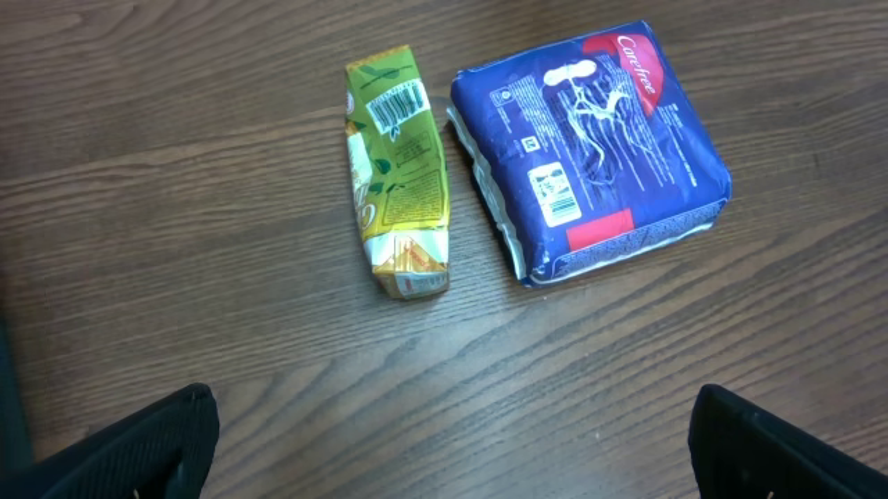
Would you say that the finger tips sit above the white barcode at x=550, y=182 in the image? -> no
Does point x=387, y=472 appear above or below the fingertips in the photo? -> below
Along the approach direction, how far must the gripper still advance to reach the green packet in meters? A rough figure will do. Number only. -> 0.17
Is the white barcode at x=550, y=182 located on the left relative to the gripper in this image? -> no
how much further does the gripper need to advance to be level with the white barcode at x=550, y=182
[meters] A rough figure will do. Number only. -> 0.16
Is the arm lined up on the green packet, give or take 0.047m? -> yes
